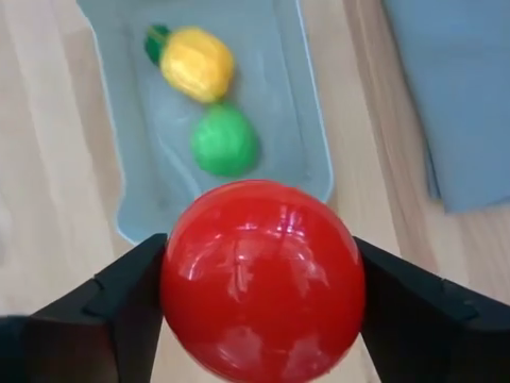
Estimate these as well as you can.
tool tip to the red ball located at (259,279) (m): 0.04
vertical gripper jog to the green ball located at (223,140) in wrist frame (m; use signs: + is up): +0.01
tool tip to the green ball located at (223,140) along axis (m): 0.14
